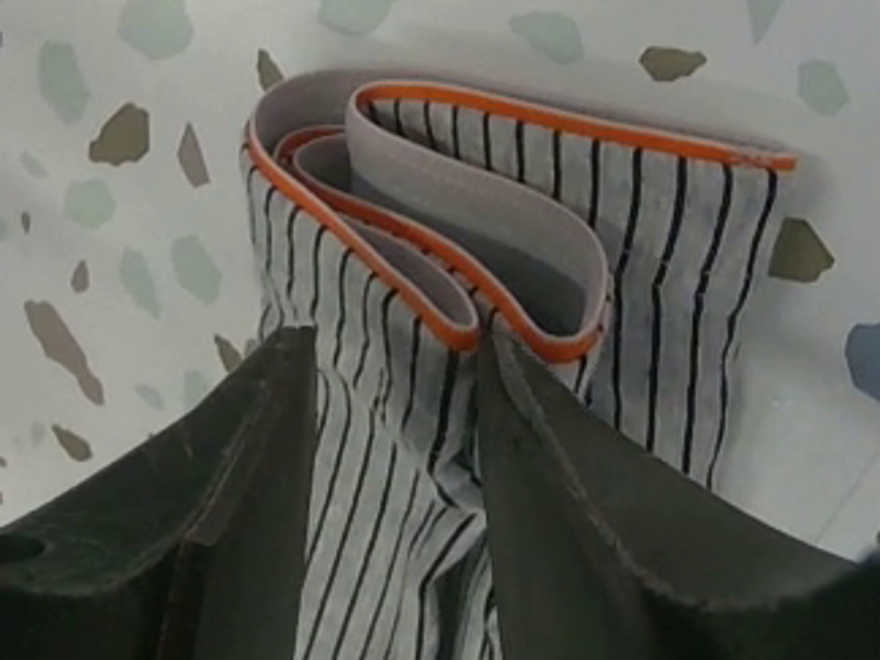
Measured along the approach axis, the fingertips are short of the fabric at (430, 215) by 3.2 cm.
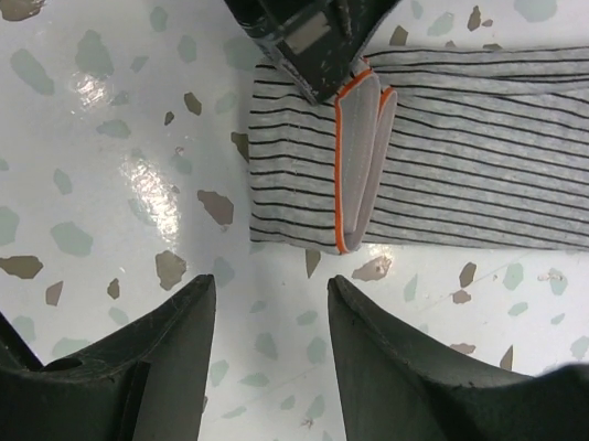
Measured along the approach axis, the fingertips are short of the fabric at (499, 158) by 8.2 cm.
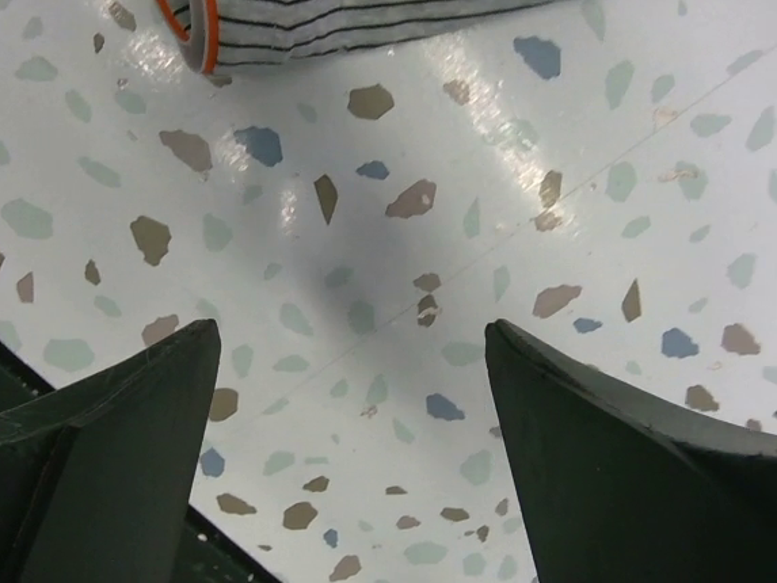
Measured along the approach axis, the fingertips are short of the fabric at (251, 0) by 7.8 cm.
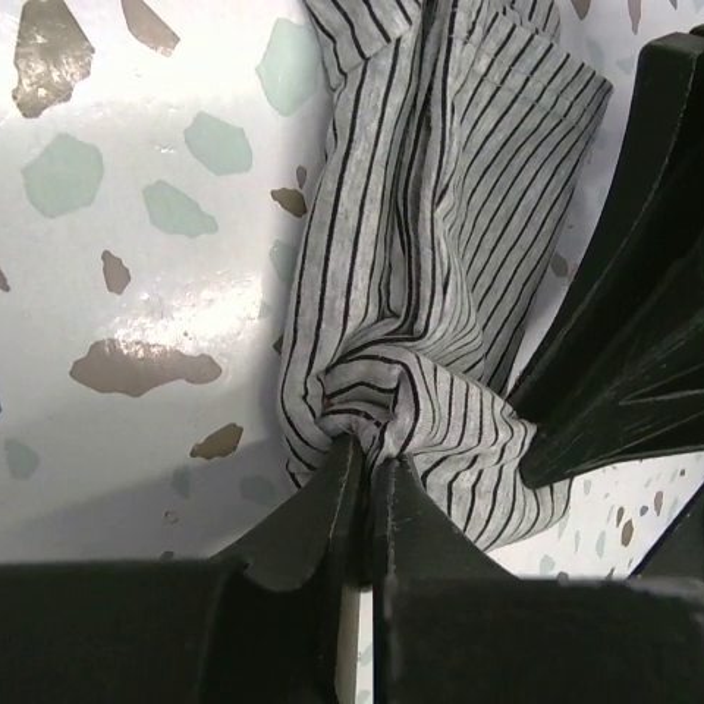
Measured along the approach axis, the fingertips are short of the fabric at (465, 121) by 7.4 cm.
